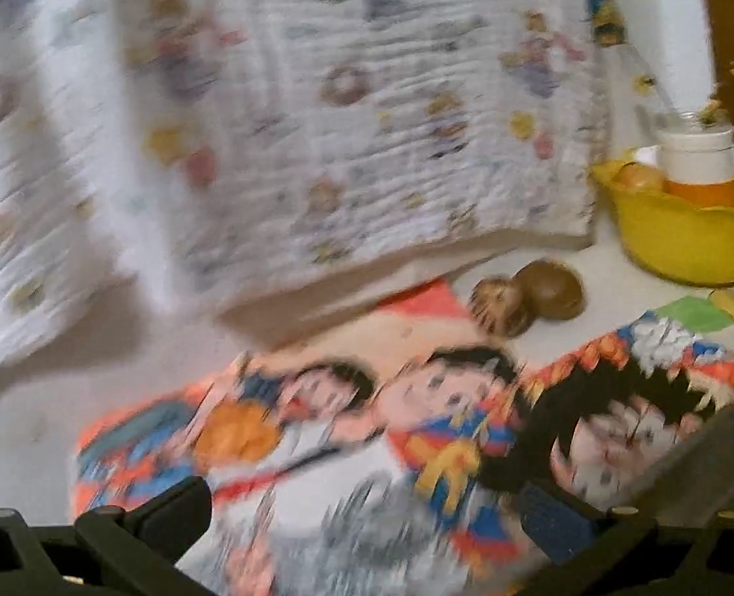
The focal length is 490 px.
the surface at 439,361 z-depth (m) = 0.387
the surface at 570,439 z-depth (m) = 0.278
the surface at 687,57 z-depth (m) = 0.449
